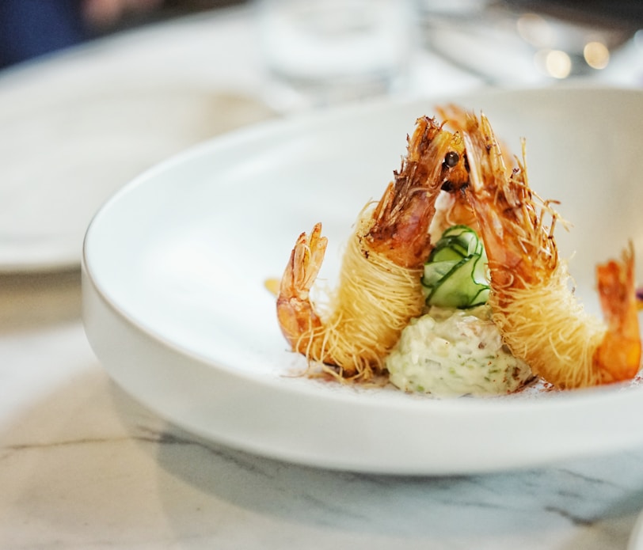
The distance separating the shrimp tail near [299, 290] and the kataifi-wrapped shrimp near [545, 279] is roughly 88 mm.
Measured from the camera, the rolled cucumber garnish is 418 mm away.
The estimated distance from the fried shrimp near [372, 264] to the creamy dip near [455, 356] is 48 mm.
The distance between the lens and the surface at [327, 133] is 558 mm.
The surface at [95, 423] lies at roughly 441 mm from the camera.
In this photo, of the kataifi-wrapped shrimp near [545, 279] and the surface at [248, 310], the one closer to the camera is the kataifi-wrapped shrimp near [545, 279].
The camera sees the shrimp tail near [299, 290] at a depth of 427 mm.
